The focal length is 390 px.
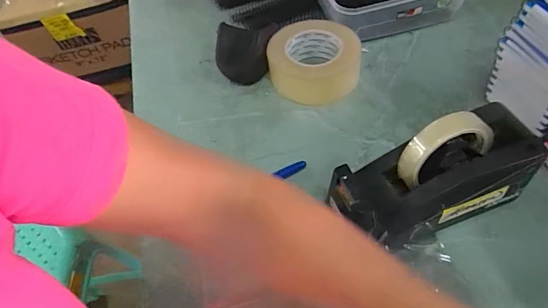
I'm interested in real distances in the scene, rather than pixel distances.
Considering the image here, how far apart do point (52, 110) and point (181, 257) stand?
278 mm

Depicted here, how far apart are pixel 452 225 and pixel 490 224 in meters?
0.04

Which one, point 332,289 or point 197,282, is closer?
point 332,289

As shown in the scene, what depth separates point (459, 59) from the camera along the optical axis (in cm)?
58.8

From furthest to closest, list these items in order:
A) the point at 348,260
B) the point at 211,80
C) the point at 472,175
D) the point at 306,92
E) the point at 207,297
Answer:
the point at 211,80
the point at 306,92
the point at 207,297
the point at 472,175
the point at 348,260

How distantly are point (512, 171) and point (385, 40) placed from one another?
0.33 meters

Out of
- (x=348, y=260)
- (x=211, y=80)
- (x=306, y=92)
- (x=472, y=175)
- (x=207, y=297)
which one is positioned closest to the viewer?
(x=348, y=260)

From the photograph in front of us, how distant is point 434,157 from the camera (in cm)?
36.5

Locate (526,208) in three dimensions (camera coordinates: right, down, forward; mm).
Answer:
(281, 60, 431)

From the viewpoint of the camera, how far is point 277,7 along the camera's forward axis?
0.72 meters

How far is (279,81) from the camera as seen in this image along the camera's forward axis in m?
0.54

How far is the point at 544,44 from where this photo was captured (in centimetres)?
41.5

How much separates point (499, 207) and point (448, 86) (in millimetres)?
197

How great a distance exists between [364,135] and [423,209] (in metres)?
0.16

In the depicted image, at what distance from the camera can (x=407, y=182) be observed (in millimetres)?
376

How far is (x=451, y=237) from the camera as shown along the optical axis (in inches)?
16.53

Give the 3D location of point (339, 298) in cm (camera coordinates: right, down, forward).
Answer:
(4.4, 9.7, 26.5)

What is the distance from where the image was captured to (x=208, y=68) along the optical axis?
61.7 centimetres

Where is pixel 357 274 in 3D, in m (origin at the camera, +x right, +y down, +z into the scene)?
(0.055, 0.079, 0.258)

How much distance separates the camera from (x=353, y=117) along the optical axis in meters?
0.53

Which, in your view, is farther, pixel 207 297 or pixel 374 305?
pixel 207 297

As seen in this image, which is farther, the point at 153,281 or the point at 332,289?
the point at 153,281

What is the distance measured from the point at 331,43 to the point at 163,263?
38.0 cm
